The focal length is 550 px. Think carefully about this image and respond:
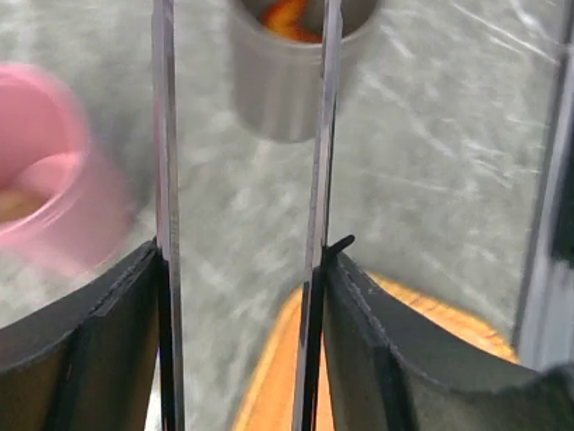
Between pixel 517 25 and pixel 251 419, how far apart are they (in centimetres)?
43.7

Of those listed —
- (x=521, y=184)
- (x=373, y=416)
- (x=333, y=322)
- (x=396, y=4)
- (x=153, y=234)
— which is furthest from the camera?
(x=396, y=4)

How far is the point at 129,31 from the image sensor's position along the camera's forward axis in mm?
495

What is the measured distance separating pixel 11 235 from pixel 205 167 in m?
0.199

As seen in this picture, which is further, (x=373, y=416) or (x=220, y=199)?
(x=220, y=199)

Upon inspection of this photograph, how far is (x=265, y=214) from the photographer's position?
18.28 inches

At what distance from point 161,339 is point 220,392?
306 mm

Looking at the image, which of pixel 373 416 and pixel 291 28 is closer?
pixel 373 416

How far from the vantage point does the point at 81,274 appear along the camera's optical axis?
0.438m

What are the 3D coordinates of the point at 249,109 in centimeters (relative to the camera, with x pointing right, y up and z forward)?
(-3.1, 8.7, 44.6)

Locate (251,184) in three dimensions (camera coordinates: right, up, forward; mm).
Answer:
(-31, 27, 470)

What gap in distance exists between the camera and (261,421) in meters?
0.407

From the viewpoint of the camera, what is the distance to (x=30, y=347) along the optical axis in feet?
0.254

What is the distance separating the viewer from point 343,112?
494 mm

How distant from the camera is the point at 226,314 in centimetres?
44.2

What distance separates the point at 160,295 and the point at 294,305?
0.294 metres

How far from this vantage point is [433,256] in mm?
469

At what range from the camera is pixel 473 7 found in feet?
1.754

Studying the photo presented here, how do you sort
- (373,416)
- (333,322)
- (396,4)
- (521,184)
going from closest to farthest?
(373,416) → (333,322) → (521,184) → (396,4)

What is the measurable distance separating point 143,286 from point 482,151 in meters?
0.437

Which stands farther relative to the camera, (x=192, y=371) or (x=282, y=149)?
(x=282, y=149)

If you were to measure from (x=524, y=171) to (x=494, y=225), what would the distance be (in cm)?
6.1

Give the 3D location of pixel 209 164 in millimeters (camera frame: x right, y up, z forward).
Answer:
(-67, 44, 471)
